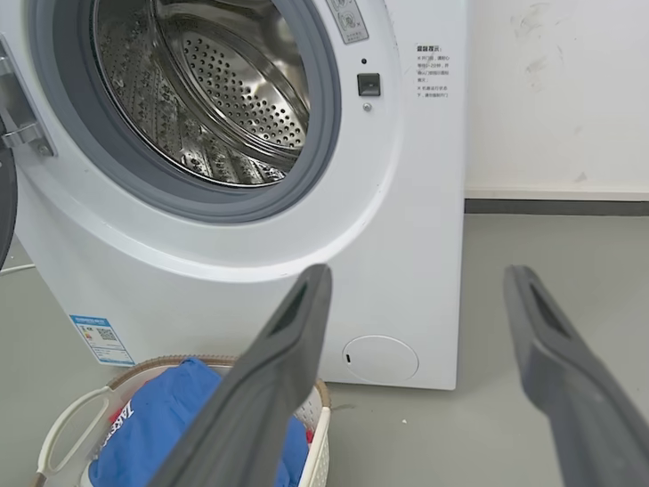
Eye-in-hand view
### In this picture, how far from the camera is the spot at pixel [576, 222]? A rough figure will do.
1.01 m.

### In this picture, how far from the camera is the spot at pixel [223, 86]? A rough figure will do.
0.89 m.

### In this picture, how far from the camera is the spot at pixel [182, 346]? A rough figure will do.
0.74 m.

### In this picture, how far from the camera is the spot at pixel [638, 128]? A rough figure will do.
0.88 m.

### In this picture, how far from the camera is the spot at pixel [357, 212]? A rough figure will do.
0.53 m.

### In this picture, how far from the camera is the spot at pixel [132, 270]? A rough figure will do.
0.66 m.

